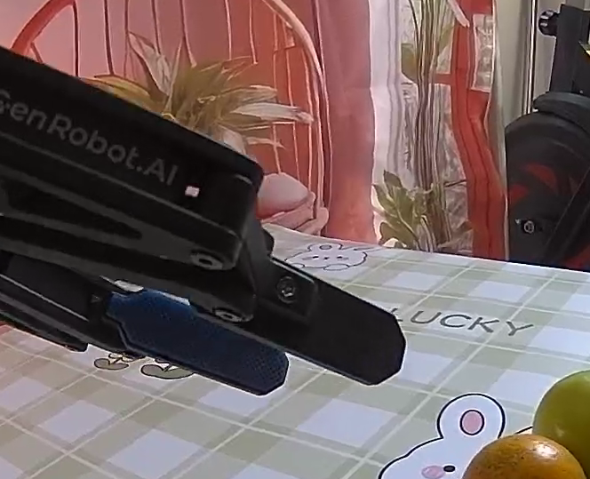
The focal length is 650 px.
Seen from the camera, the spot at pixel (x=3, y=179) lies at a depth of 100 millimetres.
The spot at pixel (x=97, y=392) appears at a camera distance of 350 millimetres.
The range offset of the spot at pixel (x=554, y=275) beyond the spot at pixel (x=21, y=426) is 118 millimetres.
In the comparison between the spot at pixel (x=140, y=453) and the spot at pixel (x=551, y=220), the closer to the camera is the spot at pixel (x=140, y=453).
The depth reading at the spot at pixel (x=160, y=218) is 106 millimetres.
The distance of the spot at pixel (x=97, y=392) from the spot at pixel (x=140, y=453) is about 78 millimetres.
